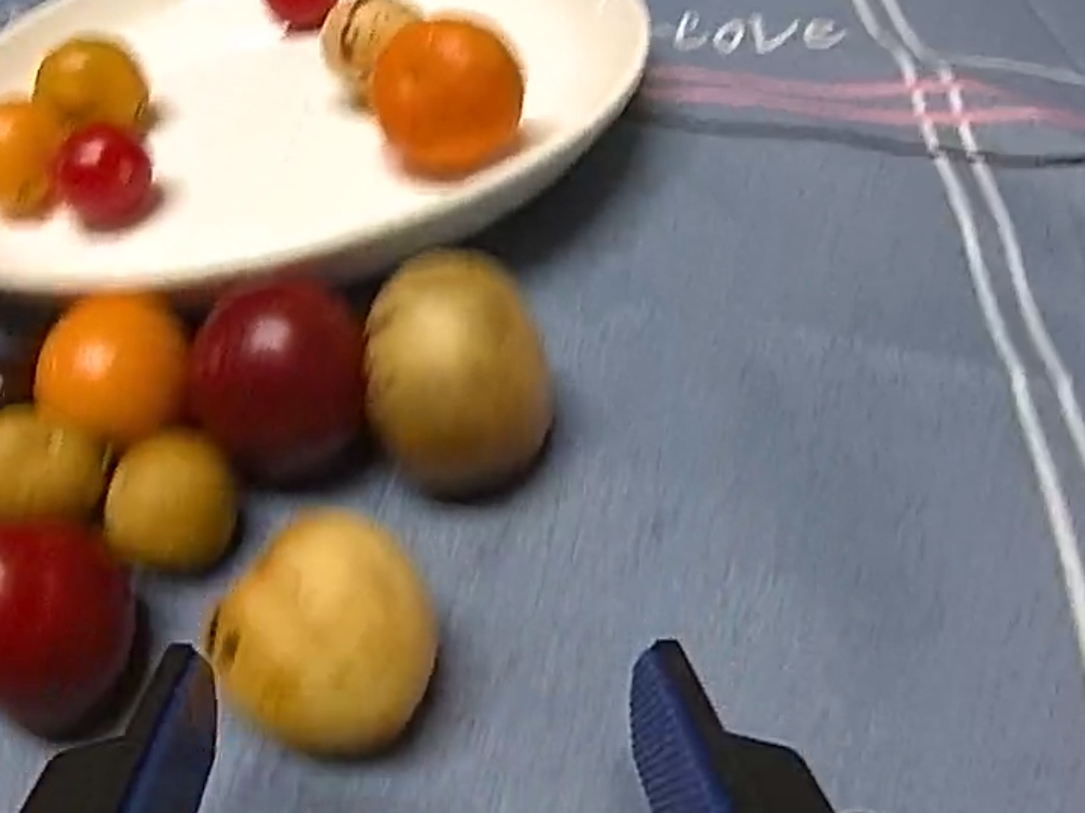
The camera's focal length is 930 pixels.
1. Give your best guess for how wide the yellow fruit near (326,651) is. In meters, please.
The yellow fruit near (326,651): about 0.036 meters.
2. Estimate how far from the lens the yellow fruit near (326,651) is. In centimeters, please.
Estimated at 14.0 centimeters.
